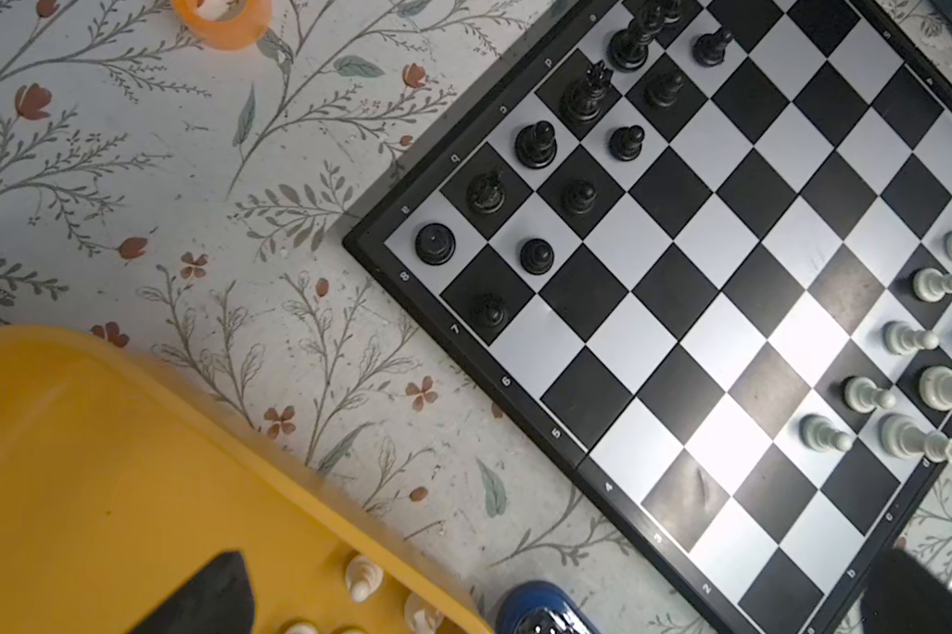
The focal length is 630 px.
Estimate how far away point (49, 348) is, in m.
0.21
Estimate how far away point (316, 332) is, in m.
0.28
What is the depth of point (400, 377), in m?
0.29
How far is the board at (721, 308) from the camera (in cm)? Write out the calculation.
True size ≈ 27.8 cm
Edge pixels: (559, 467), (949, 87)
Apparent size = sqrt((949 - 559)^2 + (467 - 87)^2) = 545 px
Depth = focal length * true size / apparent size = 630 * 27.8 / 545 = 32.1 cm
